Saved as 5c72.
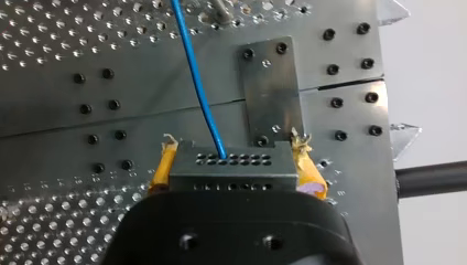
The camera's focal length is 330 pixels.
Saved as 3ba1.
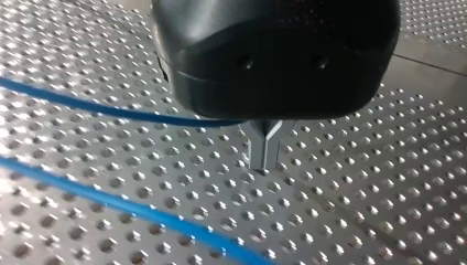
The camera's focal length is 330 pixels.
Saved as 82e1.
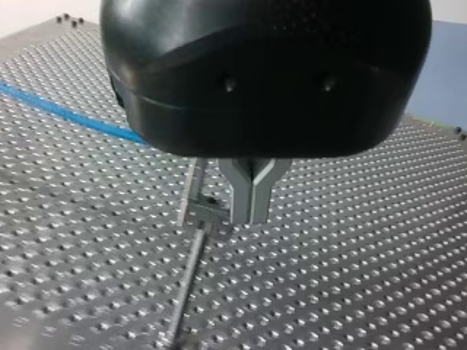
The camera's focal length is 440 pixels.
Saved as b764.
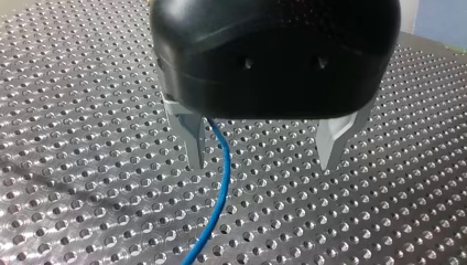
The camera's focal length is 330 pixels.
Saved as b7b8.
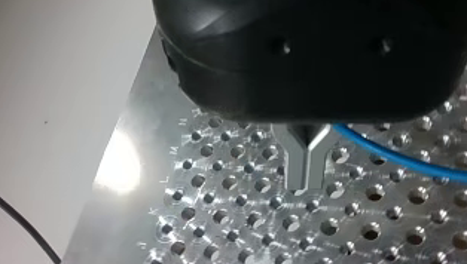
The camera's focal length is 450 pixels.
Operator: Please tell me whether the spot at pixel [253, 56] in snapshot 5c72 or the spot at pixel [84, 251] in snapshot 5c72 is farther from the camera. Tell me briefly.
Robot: The spot at pixel [84, 251] in snapshot 5c72, I'd say.
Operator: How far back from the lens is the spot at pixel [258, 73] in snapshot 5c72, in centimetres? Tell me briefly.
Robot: The camera is 30.9 cm from the spot at pixel [258, 73] in snapshot 5c72.
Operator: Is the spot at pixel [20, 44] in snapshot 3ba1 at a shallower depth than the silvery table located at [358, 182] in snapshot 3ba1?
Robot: No.
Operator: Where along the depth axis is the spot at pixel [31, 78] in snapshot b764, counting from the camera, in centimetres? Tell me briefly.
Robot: It's 36.5 cm away.
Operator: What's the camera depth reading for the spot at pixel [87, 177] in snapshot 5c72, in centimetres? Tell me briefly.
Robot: It's roughly 35.1 cm from the lens.
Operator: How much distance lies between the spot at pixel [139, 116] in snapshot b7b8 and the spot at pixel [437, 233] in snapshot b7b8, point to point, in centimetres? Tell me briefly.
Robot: Close to 19.7 cm.
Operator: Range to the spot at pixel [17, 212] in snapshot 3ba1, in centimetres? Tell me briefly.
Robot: Close to 20.3 cm.
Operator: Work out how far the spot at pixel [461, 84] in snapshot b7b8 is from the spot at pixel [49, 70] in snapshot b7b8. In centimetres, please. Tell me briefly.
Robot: roughly 141.9 cm
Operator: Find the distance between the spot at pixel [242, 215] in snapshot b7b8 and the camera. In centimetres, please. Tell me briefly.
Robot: 24.2 cm or so.
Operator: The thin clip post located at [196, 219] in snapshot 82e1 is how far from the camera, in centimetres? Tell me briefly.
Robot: It's about 25.0 cm away.
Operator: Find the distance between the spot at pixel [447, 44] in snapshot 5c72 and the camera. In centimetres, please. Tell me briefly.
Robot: Roughly 30.1 cm.
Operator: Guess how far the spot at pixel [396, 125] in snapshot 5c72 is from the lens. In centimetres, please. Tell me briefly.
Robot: Depth: 32.5 cm.
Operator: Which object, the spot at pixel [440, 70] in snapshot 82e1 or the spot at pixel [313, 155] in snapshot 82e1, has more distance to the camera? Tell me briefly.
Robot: The spot at pixel [440, 70] in snapshot 82e1 is the farther one.
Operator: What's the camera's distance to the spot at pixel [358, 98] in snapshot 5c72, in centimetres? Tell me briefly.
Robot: Close to 30.2 cm.
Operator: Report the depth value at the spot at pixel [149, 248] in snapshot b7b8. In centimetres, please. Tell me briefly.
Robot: Close to 25.2 cm.
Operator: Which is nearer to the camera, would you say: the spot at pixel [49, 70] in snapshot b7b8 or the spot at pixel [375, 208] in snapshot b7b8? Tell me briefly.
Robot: the spot at pixel [375, 208] in snapshot b7b8
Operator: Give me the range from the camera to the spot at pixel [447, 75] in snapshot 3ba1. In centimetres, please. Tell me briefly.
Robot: About 37.8 cm from the camera.
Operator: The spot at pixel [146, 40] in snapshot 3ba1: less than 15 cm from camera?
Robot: No.
